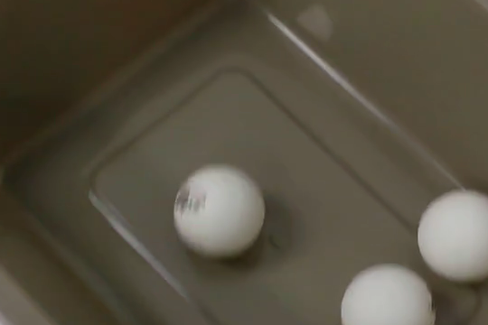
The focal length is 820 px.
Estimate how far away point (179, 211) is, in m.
0.366
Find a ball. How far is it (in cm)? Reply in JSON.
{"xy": [387, 301], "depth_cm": 34.6}
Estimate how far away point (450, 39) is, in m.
0.352
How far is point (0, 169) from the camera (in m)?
0.397
